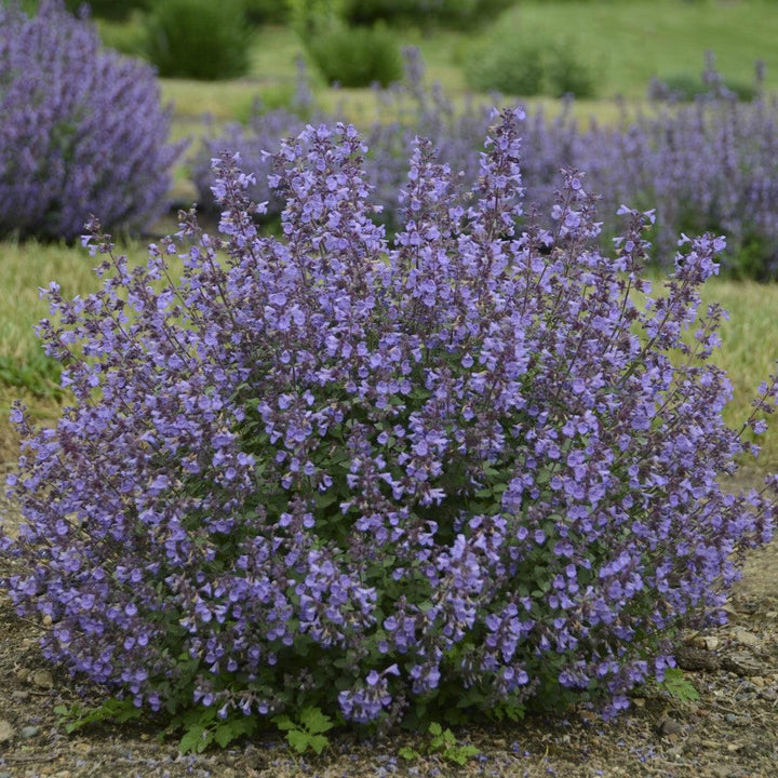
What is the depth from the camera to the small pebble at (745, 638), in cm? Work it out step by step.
Edge pixels: (734, 634), (758, 642)
Actual size across the line of sight ≈ 7.7 cm
Size in pixels = sqrt((758 - 734)^2 + (642 - 634)^2) = 25 px
Focal length ≈ 1110 px
Depth = focal length * actual size / size in pixels = 1110 * 7.7 / 25 = 341.9 cm
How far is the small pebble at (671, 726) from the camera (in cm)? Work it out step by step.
Edge pixels: (658, 727), (682, 727)
Actual size across the line of sight ≈ 6.3 cm
Size in pixels = 682 - 658 = 24 px
Depth = focal length * actual size / size in pixels = 1110 * 6.3 / 24 = 291.4 cm
